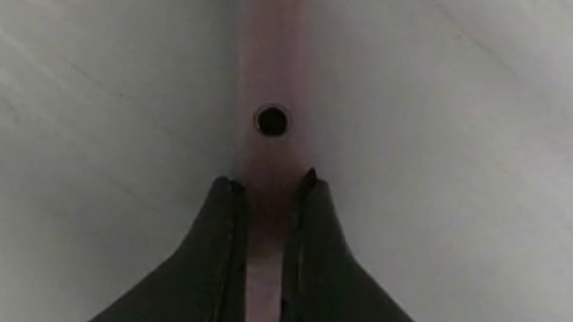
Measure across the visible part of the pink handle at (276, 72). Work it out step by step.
Actual span ≈ 1.0 cm
Edge pixels: (239, 72), (303, 72)
Apparent span = 303 - 239 = 64 px
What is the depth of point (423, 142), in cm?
14.6
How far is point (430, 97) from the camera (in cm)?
14.4
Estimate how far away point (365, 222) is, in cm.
15.1
